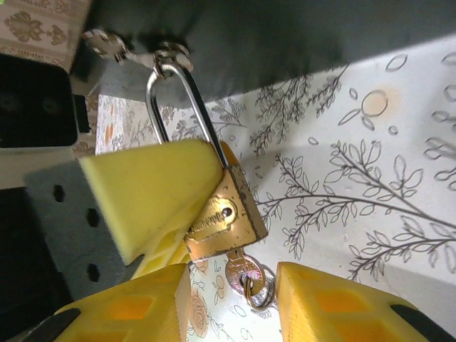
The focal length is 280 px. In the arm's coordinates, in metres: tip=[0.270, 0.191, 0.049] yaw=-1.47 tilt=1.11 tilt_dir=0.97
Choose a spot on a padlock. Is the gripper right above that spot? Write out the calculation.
Padlock: pixel (224, 218)
Going straight down, the gripper lands at: (310, 265)
Gap right in the image ≈ 0.006 m, after correcting for the viewing angle (in raw pixels, the point is left of the landing spot)
Gap up in the image ≈ 0.019 m
Image right, in the arm's axes = (cos(yaw), sin(yaw)) = (cos(-1.47), sin(-1.47)) = (0.101, -0.995)
Image up, in the arm's axes = (-sin(yaw), cos(yaw)) = (0.995, 0.101)
Move = gap right * image right + gap up * image up = 0.006 * (0.101, -0.995) + 0.019 * (0.995, 0.101) = (0.020, -0.004) m
Target = tip + move = (0.270, 0.191) + (0.020, -0.004) = (0.290, 0.187) m
Length of the move = sqrt(0.020^2 + (-0.004)^2) = 0.02040 m
Lined up (within 0.02 m)? 0.02040 >= 0.02, so no
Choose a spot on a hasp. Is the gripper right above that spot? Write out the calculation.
Hasp: pixel (167, 56)
Going straight down, the gripper lands at: (310, 265)
Gap right in the image ≈ -0.011 m
Gap up in the image ≈ 0.081 m
Image right, in the arm's axes = (cos(yaw), sin(yaw)) = (cos(-1.47), sin(-1.47)) = (0.101, -0.995)
Image up, in the arm's axes = (-sin(yaw), cos(yaw)) = (0.995, 0.101)
Move = gap right * image right + gap up * image up = -0.011 * (0.101, -0.995) + 0.081 * (0.995, 0.101) = (0.079, 0.019) m
Target = tip + move = (0.270, 0.191) + (0.079, 0.019) = (0.349, 0.210) m
Length of the move = sqrt(0.079^2 + 0.019^2) = 0.081 m
Lined up (within 0.02 m)? 0.081 >= 0.02, so no
